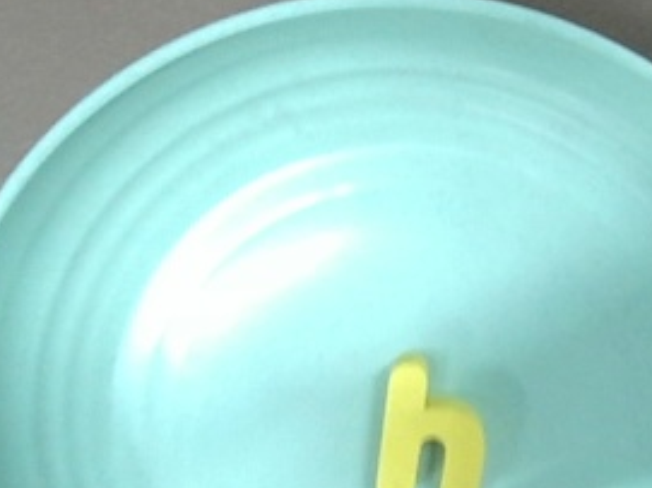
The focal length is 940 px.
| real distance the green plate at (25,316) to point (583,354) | 12.3cm |
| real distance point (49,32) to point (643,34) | 13.2cm |
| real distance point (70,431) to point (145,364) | 2.3cm |
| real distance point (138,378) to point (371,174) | 7.2cm |
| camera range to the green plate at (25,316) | 21.3cm |
